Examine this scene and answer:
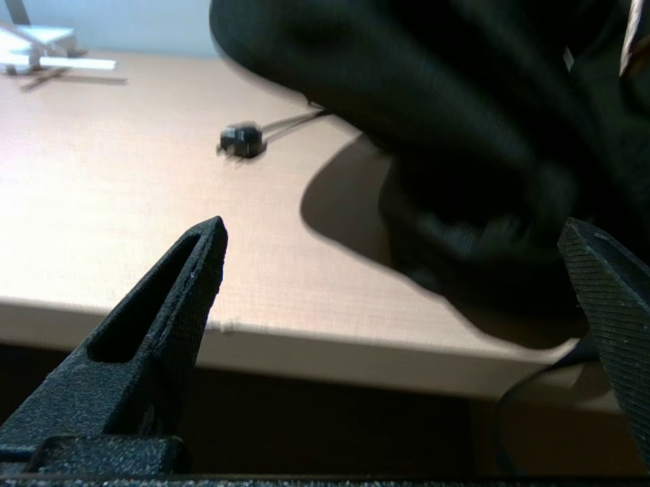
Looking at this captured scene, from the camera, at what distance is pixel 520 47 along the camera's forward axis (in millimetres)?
167

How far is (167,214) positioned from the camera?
0.347 m

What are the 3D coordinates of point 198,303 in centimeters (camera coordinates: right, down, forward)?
(-2.8, 1.4, 10.2)

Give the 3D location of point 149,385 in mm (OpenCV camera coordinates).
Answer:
(-30, 25, 79)

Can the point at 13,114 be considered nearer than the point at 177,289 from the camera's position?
No

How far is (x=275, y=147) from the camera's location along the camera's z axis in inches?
17.55

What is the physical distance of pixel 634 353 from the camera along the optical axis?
3.18 inches

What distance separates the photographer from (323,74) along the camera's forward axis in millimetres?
188

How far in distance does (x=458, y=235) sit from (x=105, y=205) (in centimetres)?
28.0

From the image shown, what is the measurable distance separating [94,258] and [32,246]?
0.160ft

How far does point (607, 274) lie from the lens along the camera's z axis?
9.2 centimetres

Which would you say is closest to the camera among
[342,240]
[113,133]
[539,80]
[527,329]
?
[539,80]

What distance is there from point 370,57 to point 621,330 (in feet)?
0.451

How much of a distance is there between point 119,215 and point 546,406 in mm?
325

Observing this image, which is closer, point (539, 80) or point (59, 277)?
point (539, 80)

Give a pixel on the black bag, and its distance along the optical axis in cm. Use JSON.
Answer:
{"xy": [466, 122], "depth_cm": 17.7}

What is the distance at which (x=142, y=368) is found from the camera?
7.7 centimetres

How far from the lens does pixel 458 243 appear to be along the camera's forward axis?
209 millimetres
